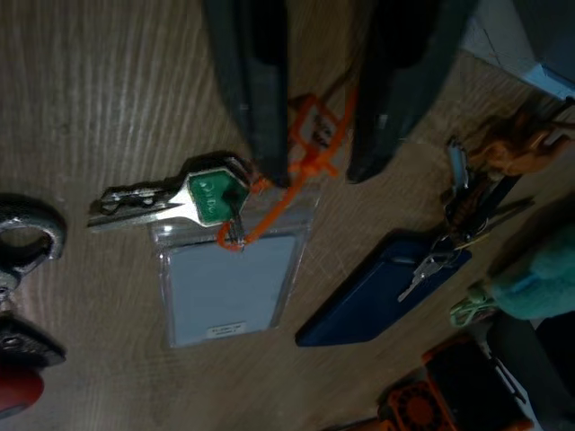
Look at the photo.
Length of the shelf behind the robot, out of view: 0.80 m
Input: In this image, is point (234,263) over 9.6 centimetres away from the camera? (yes/no)
Output: Yes
Input: How much more remote from the camera is point (117,411) than point (365,264)?
Output: Roughly 8.4 centimetres
Input: How far does the camera sit from the green key near (208,194)?
Output: Roughly 12.9 centimetres
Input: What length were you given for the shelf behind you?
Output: 0.80 m
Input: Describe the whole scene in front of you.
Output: A dim view looks down on a wooden surface with several small items spread over it. Two dark gripper fingers reach in from the top, near an orange plastic tie and a key with a green head. Around them are a clear badge holder with a pale card, a dark blue flat item with keys on it, a metal clip at the left and some orange and black objects at the lower right.
Input: Say the depth of point (434,156).
Output: Roughly 15.4 centimetres
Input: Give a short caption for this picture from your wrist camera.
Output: A robot gripper reaches toward keys and other small items on a dimly lit wooden surface.
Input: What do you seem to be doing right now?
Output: Picking up keys by an orange tie
